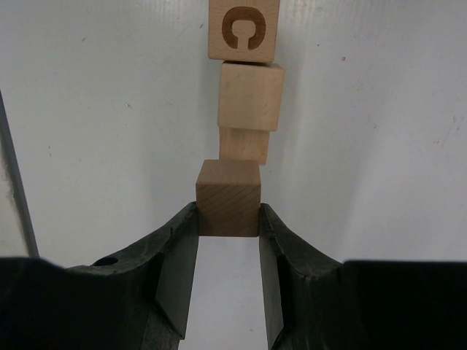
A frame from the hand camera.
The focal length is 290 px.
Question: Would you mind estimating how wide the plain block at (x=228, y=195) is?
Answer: I'd say 2.9 centimeters.

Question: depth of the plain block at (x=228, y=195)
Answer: About 13.0 centimeters from the camera.

